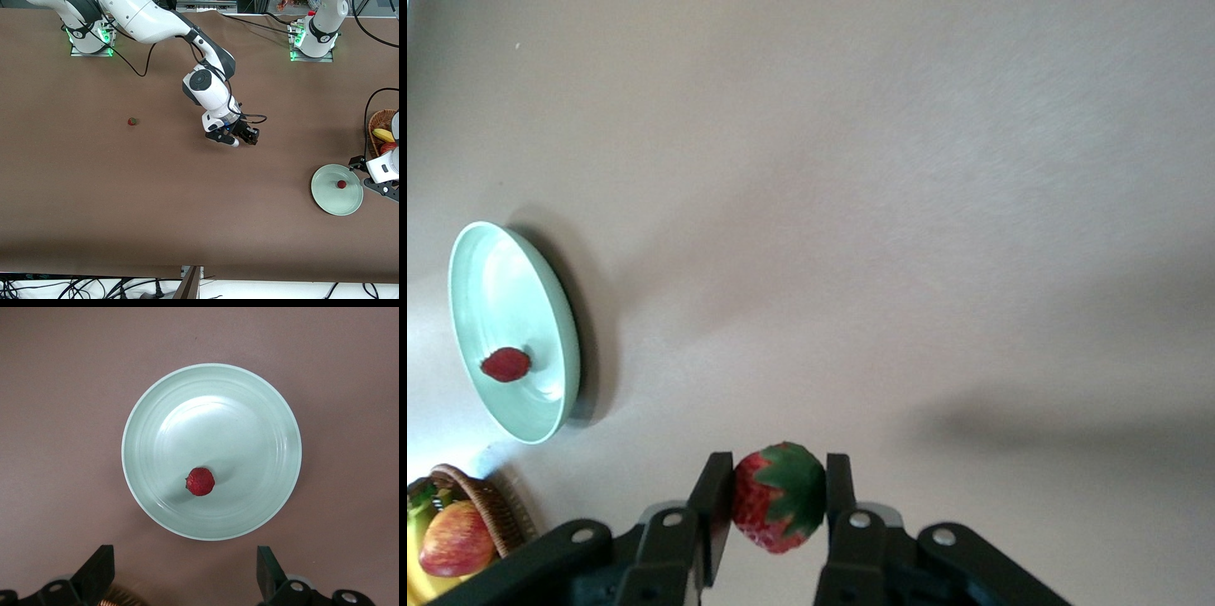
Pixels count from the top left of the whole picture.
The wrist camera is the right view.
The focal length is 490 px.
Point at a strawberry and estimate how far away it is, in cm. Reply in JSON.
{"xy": [777, 496], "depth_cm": 13.6}
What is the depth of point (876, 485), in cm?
26.1
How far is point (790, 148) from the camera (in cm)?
25.2
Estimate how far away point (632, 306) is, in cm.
35.4
